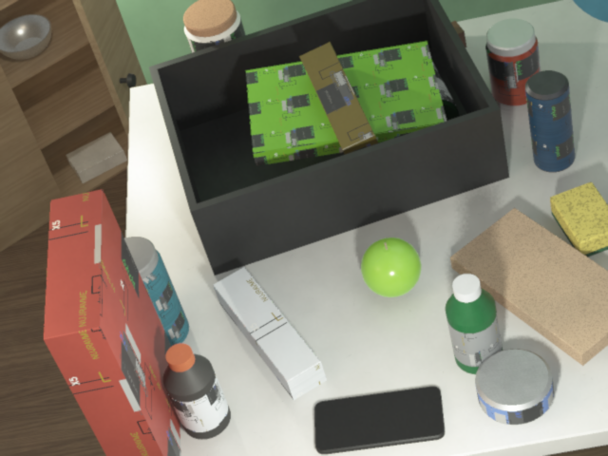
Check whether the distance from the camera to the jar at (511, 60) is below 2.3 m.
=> yes
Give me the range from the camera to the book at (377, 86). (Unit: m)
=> 1.81
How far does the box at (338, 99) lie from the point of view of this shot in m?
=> 1.76
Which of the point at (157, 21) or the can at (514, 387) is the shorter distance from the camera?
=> can at (514, 387)
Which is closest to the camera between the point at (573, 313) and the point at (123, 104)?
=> point at (573, 313)
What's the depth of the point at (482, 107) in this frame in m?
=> 1.76
